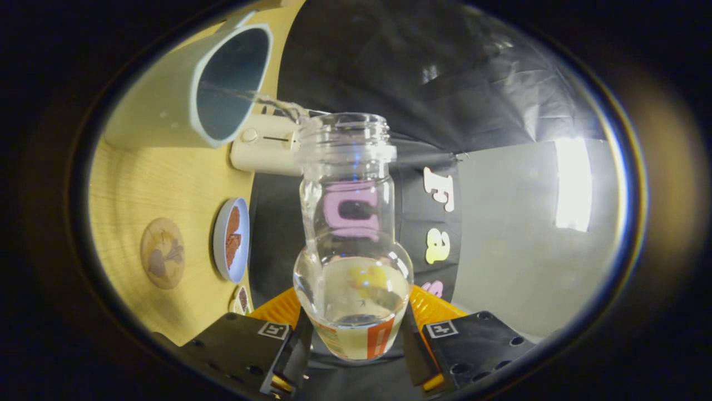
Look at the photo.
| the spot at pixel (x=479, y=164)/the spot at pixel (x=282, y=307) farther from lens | the spot at pixel (x=479, y=164) |
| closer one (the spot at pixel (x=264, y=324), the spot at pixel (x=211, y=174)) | the spot at pixel (x=264, y=324) |
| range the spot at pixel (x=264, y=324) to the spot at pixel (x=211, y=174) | 29 centimeters |
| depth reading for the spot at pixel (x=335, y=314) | 7 centimeters |
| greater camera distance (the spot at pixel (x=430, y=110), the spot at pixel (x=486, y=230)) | the spot at pixel (x=486, y=230) |
